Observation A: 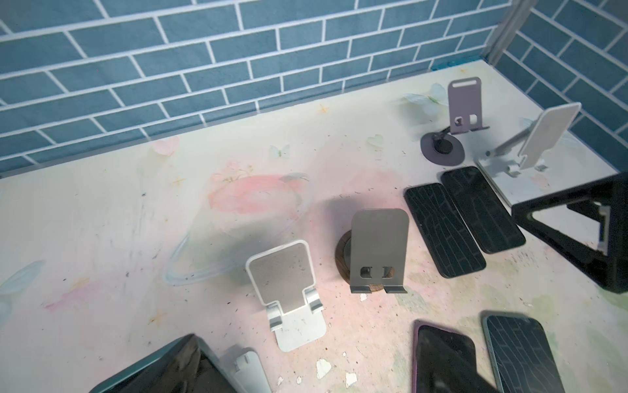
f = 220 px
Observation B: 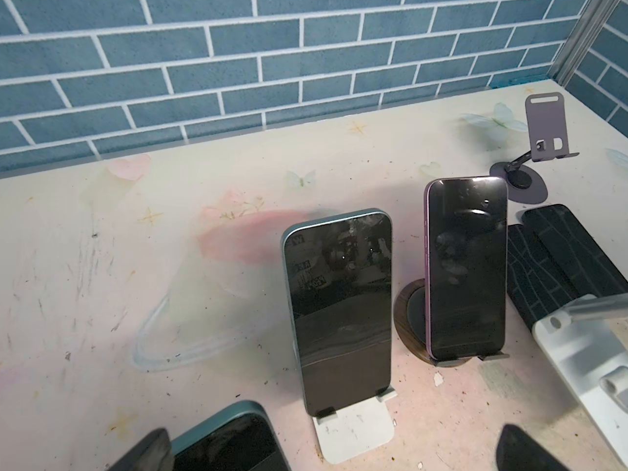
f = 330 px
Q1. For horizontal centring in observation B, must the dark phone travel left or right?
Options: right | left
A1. left

